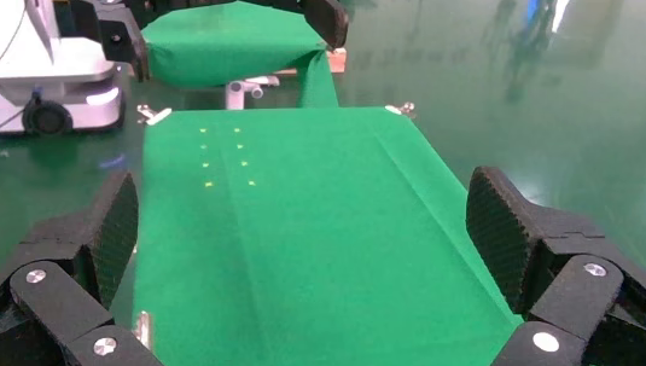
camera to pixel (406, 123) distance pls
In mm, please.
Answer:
about 1074 mm
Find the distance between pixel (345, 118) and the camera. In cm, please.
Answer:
about 108.2 cm
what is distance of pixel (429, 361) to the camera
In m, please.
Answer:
about 0.641 m
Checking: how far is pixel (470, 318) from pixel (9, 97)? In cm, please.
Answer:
about 173.9 cm
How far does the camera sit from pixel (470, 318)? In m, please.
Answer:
about 0.694 m
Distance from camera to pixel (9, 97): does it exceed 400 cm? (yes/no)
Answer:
no
